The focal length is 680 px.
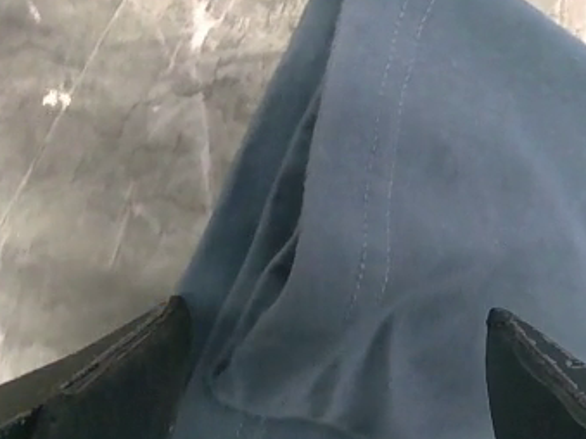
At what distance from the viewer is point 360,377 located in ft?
0.53

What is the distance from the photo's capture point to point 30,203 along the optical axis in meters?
0.15

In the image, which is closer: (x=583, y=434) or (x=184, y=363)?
(x=583, y=434)

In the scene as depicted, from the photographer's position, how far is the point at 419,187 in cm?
16.1

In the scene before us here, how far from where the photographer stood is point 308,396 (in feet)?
0.52

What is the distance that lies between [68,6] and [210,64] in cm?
3.0

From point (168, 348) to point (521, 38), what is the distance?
112 millimetres

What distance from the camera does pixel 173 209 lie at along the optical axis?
0.15m

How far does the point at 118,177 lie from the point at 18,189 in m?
0.02

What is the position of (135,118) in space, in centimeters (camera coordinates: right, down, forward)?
(-3.3, -2.2, 15.0)

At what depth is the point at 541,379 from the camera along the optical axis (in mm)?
100

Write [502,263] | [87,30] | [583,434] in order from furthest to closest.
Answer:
[502,263], [87,30], [583,434]

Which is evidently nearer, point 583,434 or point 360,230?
point 583,434

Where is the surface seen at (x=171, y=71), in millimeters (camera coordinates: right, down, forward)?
(-26, -32, 151)

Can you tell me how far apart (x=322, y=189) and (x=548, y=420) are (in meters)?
0.08

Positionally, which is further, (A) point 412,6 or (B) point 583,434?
(A) point 412,6

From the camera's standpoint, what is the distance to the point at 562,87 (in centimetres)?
17.0

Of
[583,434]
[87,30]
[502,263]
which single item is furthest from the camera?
[502,263]

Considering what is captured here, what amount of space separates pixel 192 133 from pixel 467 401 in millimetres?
96

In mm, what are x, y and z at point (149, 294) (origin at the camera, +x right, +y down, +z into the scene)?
(-32, 17, 155)

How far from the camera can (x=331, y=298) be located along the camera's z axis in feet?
0.51

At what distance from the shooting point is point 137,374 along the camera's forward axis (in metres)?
0.12

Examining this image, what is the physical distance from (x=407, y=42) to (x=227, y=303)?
0.242 ft
